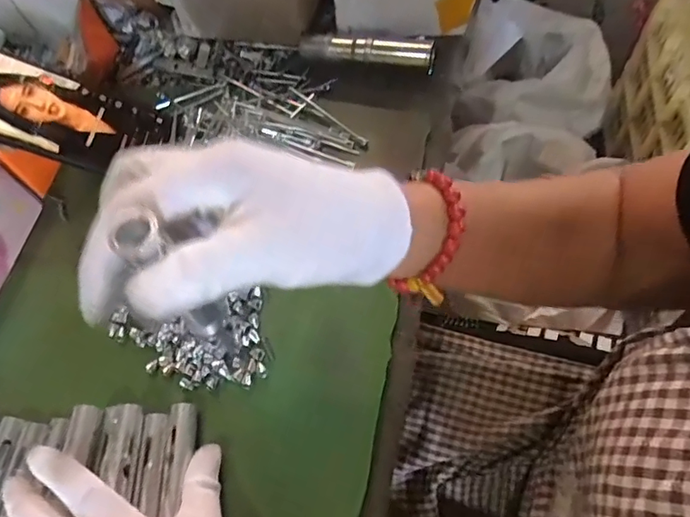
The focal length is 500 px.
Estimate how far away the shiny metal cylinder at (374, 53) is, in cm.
45.9
